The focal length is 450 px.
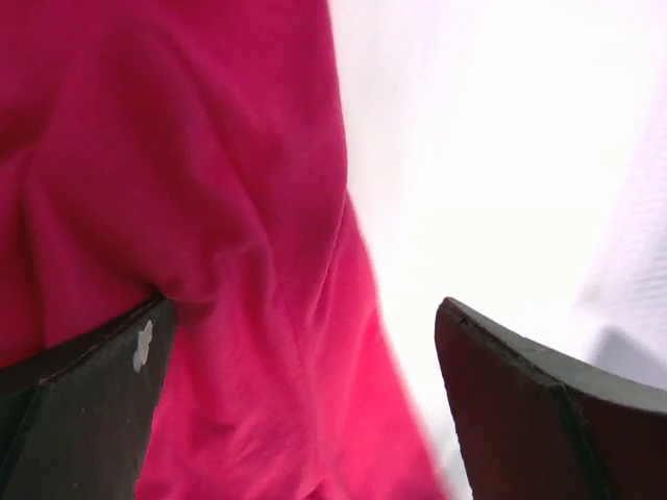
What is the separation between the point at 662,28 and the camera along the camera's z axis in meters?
0.340

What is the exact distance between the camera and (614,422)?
0.214 feet

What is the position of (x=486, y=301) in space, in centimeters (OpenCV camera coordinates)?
(10.3, 3.5, 31.5)

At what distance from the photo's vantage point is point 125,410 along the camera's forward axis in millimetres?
108

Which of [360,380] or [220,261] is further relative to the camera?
[360,380]

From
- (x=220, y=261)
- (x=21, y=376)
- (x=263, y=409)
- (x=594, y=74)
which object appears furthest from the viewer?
(x=594, y=74)

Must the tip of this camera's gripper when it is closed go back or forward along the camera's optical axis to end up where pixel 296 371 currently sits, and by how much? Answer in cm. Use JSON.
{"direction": "forward", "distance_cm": 2.2}

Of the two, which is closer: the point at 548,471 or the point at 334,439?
the point at 548,471

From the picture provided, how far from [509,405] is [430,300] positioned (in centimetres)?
17.0

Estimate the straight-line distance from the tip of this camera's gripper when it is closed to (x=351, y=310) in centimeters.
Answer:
4.2

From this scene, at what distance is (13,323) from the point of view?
11.3cm

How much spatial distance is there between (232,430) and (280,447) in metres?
0.027

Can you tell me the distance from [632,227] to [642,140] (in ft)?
0.352

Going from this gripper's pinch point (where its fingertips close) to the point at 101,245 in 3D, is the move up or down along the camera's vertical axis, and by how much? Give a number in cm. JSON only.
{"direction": "up", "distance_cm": 2.1}

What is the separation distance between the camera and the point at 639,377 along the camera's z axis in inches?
25.10

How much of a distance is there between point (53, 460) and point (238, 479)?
0.112 m

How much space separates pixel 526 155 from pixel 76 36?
0.247 metres

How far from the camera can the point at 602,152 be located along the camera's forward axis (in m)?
0.356

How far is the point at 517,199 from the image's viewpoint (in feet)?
0.950

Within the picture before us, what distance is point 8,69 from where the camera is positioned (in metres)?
0.099

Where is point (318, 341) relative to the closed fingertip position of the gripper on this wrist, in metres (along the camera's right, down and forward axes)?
(0.005, 0.017, 0.029)

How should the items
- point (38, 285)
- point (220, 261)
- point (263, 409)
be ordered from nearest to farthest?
point (38, 285), point (220, 261), point (263, 409)

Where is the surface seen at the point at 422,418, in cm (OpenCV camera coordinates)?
(6.2, 11.8, 32.0)

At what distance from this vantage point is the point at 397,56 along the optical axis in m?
0.177

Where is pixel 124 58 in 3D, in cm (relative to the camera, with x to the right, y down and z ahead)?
(-5.4, -5.0, 11.2)

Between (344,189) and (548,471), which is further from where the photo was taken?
(344,189)

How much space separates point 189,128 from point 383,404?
0.549 ft
